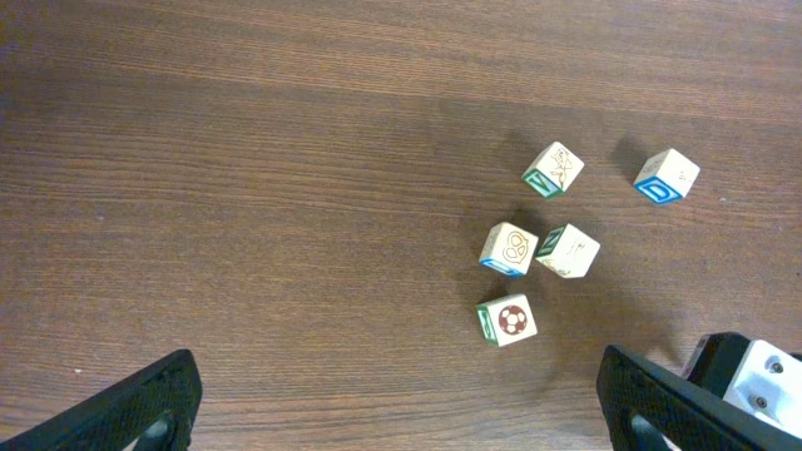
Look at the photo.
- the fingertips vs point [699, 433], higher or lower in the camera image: higher
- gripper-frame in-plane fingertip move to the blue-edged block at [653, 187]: right by 0.213m and down by 0.049m
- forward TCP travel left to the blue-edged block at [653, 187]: 0.252m
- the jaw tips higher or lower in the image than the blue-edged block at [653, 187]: lower
